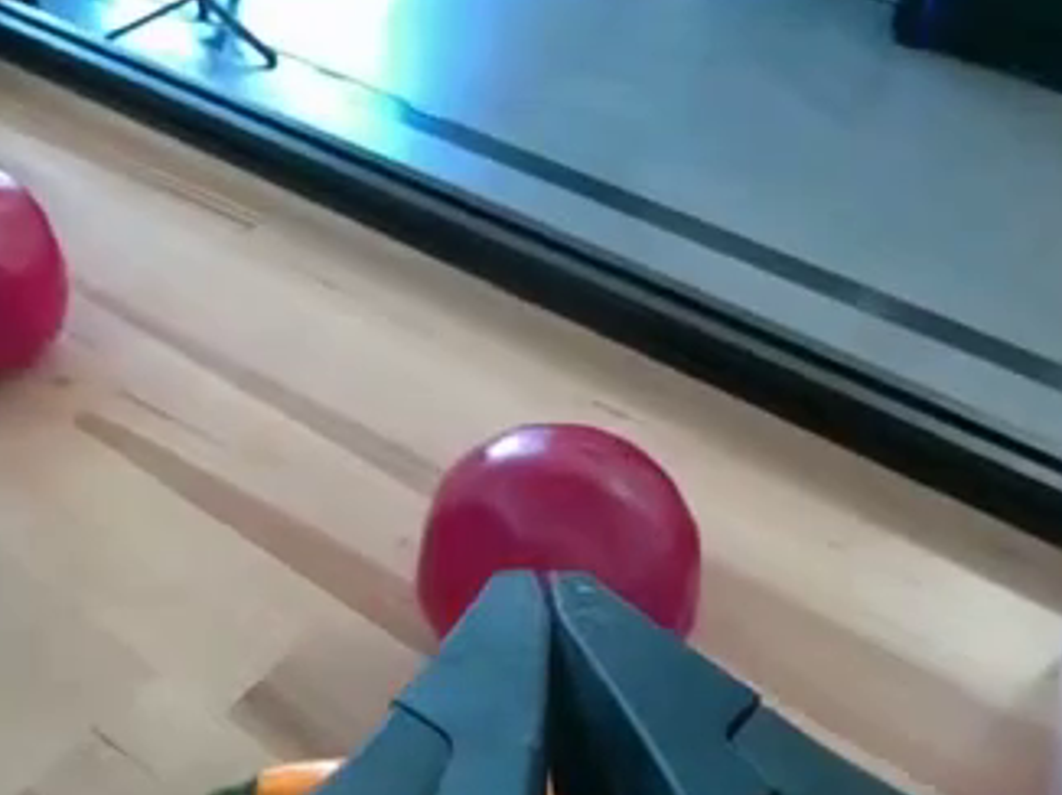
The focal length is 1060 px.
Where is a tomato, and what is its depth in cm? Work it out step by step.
Location: (558, 500)
Edges: (425, 528), (695, 531)
Span in the image = √((695 - 425)² + (531 - 528)²) = 270 px
Actual span ≈ 6.3 cm
Depth = focal length × actual span / span in the image = 1060 × 6.3 / 270 = 24.7 cm
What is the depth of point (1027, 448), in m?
0.32
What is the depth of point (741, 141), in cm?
218.9
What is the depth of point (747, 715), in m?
0.07
